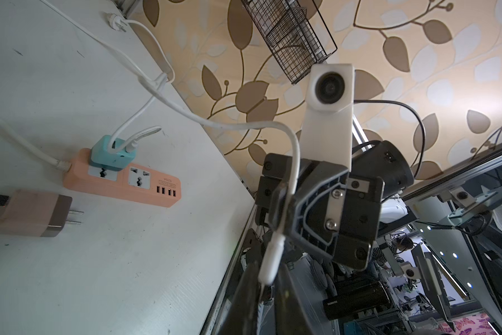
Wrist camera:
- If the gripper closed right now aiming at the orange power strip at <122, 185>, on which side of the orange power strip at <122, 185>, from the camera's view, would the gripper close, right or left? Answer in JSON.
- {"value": "right"}
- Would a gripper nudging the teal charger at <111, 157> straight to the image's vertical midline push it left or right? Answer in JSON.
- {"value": "right"}
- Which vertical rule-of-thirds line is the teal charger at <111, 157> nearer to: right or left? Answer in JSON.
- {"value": "left"}
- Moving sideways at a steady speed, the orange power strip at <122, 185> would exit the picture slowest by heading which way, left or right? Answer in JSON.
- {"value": "right"}
